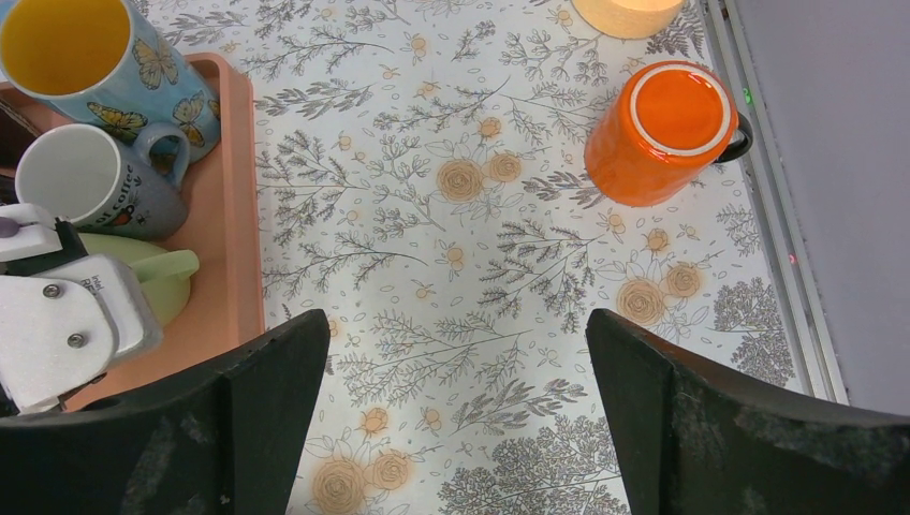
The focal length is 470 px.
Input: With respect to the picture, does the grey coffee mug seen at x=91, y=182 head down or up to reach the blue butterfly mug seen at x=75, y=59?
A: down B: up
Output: B
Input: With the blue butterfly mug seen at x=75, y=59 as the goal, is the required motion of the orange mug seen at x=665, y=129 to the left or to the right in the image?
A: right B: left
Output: B
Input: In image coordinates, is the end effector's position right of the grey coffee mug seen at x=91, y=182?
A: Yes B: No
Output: A
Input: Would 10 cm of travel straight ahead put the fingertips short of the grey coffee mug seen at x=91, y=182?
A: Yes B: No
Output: A
